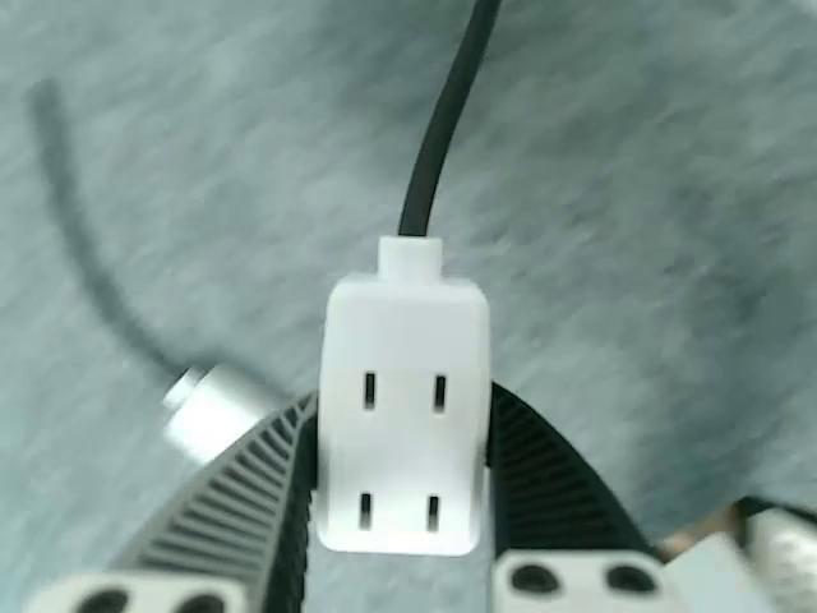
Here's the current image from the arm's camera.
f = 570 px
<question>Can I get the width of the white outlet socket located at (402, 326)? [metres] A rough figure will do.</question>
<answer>0.03 metres.</answer>
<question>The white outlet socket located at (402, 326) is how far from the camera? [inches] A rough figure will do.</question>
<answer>4 inches.</answer>
